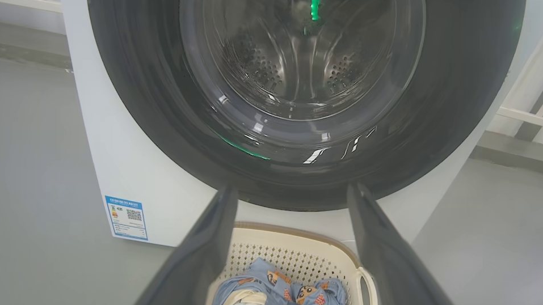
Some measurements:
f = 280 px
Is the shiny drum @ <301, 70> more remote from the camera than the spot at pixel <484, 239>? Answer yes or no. no
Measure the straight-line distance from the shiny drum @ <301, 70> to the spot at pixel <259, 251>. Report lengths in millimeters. 349 mm
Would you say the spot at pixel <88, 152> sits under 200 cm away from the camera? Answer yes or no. yes
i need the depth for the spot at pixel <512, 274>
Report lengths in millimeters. 675 mm
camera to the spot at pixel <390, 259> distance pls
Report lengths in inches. 2.7 in
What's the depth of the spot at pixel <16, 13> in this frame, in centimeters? 138.8 cm
